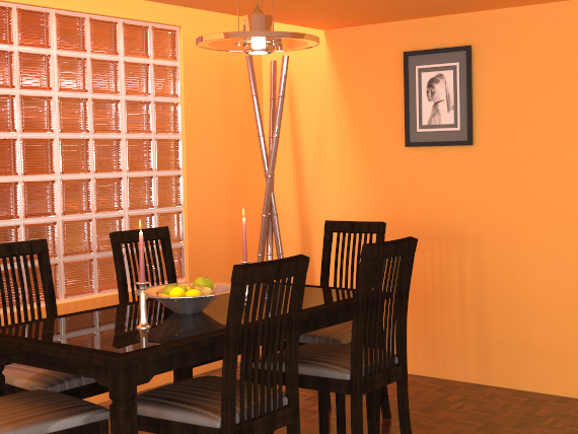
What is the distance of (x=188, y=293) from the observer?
2.87 meters

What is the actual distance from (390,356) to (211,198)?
1.87 m

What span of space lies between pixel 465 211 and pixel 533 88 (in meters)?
0.65

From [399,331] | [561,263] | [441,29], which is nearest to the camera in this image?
[399,331]

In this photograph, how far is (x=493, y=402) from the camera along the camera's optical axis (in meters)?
3.84

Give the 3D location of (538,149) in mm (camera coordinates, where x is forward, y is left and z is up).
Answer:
(3872, -1096, 295)

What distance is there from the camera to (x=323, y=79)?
4.59 m

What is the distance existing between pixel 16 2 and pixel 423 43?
5.93 feet

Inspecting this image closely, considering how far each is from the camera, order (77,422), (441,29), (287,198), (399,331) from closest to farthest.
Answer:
1. (77,422)
2. (399,331)
3. (441,29)
4. (287,198)

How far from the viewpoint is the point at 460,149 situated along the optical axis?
412 cm

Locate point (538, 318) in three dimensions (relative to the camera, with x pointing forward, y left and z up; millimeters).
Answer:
(3931, -1106, -452)

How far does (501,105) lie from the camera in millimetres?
3974

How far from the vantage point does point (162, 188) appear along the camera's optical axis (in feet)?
14.3

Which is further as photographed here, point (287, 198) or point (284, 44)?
point (287, 198)

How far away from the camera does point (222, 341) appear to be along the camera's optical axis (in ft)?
8.42

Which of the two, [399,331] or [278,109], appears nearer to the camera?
[399,331]

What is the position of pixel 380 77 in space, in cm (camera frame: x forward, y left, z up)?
(437, -45, 68)

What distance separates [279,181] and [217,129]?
46 cm

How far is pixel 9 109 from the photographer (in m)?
3.70

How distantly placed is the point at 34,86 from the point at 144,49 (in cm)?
63

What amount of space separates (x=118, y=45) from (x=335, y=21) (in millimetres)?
1020

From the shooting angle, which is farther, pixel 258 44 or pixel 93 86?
pixel 93 86

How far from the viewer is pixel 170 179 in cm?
438
